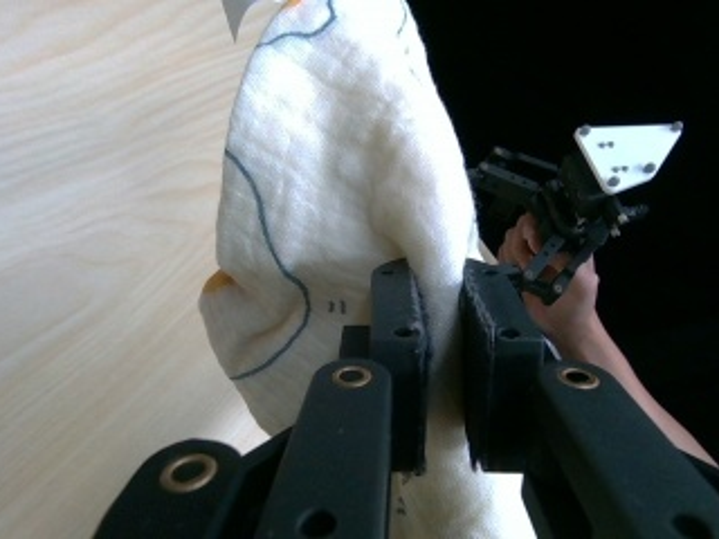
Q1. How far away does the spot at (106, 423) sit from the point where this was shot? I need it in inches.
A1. 8.2 in

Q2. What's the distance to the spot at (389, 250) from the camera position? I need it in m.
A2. 0.117 m

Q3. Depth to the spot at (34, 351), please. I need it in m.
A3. 0.203 m

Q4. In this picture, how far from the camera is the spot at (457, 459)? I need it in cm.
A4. 9.1 cm

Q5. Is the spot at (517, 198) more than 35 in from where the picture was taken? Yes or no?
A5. no

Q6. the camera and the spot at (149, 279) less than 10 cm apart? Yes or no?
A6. no

